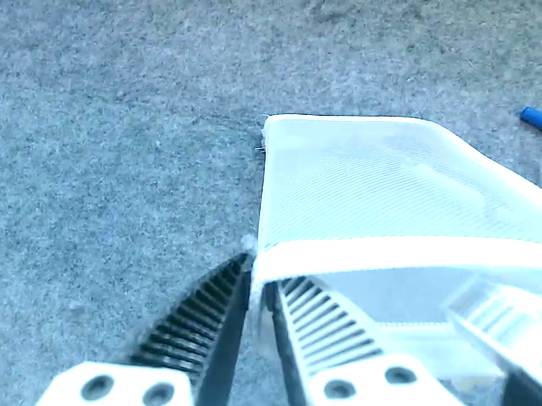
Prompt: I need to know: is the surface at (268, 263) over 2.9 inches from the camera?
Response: Yes

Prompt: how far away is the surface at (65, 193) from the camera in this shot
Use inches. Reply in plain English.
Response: Somewhere near 11.0 inches.

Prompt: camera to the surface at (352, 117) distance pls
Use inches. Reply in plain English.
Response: 10.7 inches, roughly.

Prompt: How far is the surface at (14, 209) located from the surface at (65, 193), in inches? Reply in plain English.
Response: Somewhere around 1.6 inches.

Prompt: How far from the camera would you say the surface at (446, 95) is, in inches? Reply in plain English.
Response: Roughly 10.9 inches.

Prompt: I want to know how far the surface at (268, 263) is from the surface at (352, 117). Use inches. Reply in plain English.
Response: Just about 7.2 inches.

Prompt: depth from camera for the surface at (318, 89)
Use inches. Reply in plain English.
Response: Roughly 11.2 inches.

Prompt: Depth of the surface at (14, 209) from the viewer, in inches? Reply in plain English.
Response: Depth: 11.1 inches.

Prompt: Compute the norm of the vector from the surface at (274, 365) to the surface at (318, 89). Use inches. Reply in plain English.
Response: Roughly 7.8 inches.

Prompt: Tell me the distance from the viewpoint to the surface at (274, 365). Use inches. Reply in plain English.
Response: It's about 9.9 inches away.

